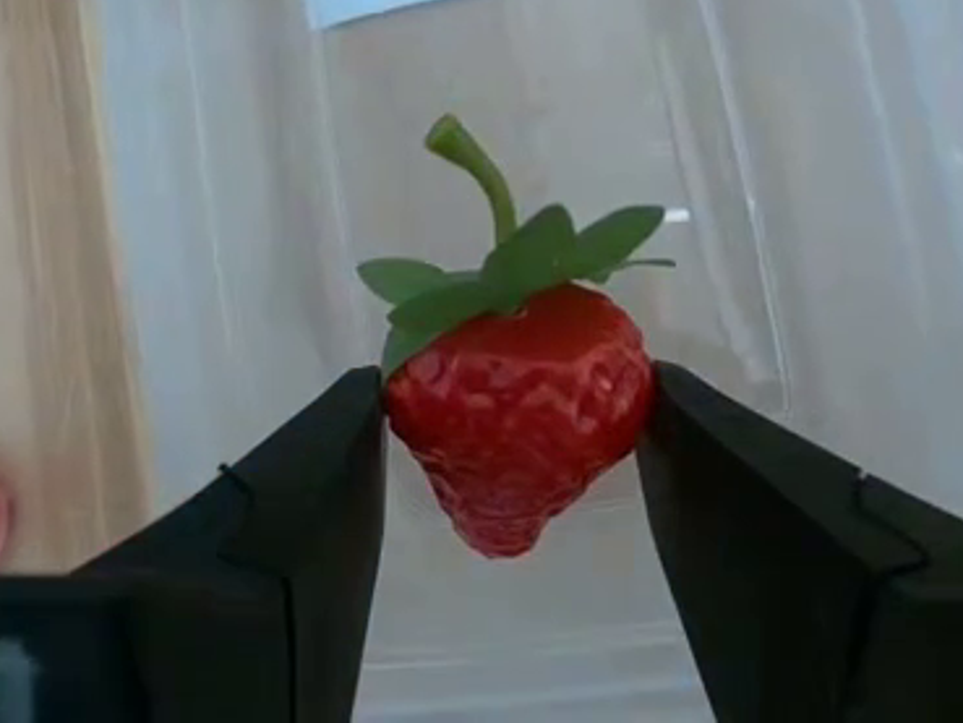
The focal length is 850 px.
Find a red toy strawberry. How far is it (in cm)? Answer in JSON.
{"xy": [515, 353], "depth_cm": 9.2}
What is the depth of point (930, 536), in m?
0.062
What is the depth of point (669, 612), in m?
0.159
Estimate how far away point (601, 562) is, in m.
0.162
